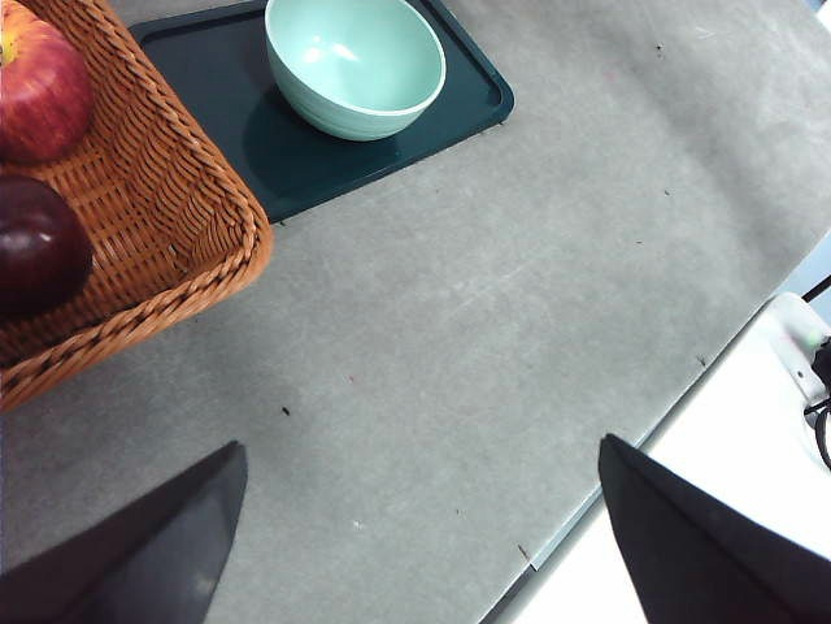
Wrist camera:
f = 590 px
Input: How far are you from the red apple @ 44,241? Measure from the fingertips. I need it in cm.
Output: ~22.1 centimetres
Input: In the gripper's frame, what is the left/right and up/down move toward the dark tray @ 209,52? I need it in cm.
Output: 15.1 centimetres to the left, 9.6 centimetres up
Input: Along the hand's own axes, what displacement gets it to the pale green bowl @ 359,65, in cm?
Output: 5.1 centimetres to the left, 8.9 centimetres up, 37.9 centimetres forward
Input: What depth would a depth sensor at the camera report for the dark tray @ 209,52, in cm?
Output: ~41.1 centimetres
